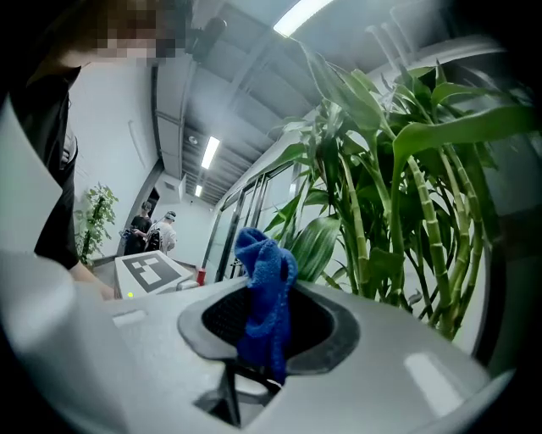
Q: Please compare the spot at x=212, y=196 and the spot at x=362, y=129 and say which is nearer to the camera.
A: spot at x=362, y=129
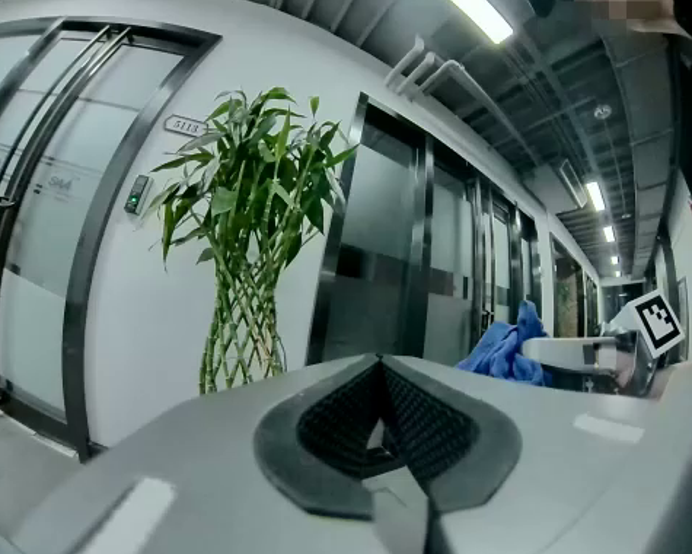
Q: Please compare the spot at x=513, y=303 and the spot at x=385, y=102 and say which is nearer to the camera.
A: spot at x=385, y=102
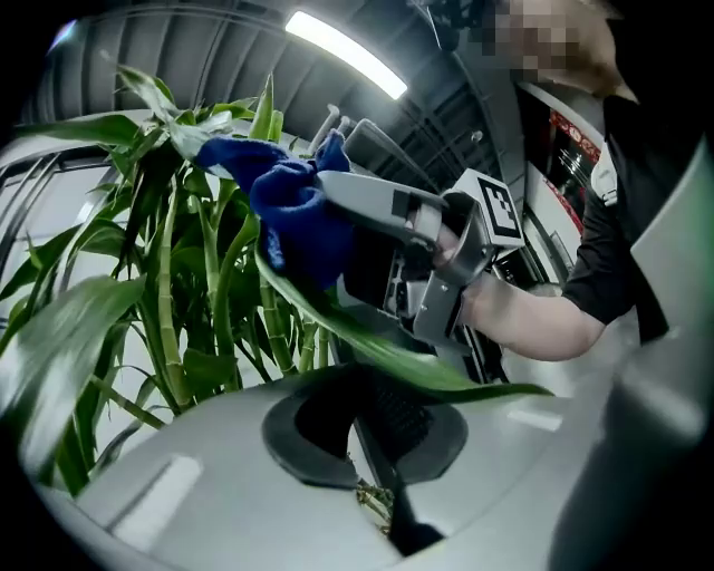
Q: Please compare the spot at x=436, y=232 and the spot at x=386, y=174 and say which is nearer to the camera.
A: spot at x=436, y=232
